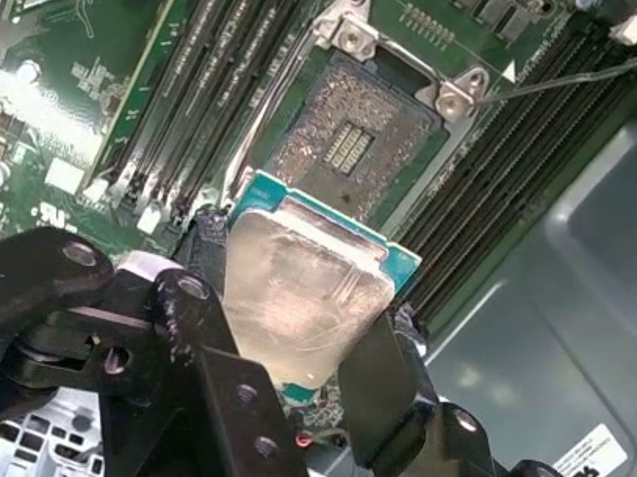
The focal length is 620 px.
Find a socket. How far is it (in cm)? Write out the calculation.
Position in the image: (357, 129)
Endpoints: (300, 108), (399, 172)
Size in pixels = √((399 - 300)² + (172 - 108)²) = 118 px
True size ≈ 4.8 cm
Depth = focal length × true size / size in pixels = 620 × 4.8 / 118 = 25.2 cm
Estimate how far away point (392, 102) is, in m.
0.238
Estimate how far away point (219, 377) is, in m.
0.088
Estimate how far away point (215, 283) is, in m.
0.124
